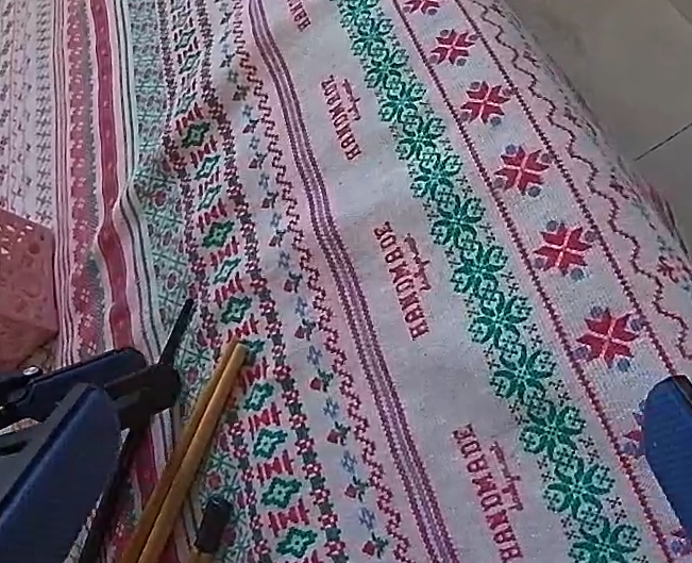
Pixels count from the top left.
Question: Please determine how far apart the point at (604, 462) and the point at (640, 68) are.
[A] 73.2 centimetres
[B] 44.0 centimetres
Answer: [B]

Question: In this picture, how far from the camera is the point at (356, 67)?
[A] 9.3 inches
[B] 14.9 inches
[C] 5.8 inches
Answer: [A]

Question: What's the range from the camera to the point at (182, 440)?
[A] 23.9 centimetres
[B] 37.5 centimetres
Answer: [A]

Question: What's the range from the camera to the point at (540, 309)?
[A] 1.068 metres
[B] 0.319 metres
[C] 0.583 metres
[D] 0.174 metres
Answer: [D]

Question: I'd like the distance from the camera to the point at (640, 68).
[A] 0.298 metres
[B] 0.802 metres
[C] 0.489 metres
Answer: [C]

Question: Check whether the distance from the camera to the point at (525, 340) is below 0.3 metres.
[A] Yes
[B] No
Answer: [A]

